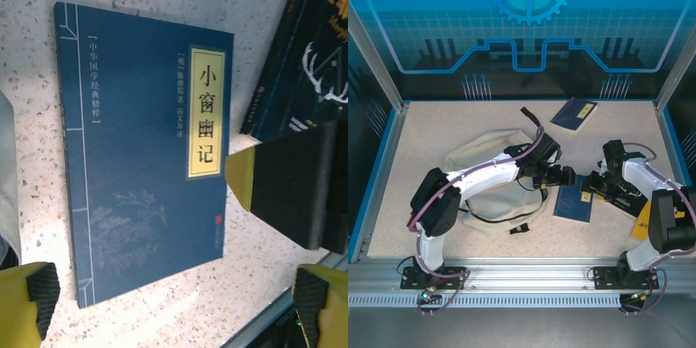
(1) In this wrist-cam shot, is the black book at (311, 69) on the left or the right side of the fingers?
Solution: Pretty sure it's right.
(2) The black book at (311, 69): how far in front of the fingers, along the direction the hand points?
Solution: About 21.4 cm, forward only.
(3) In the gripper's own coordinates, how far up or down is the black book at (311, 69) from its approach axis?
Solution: That's 4.1 cm up, gripper frame.
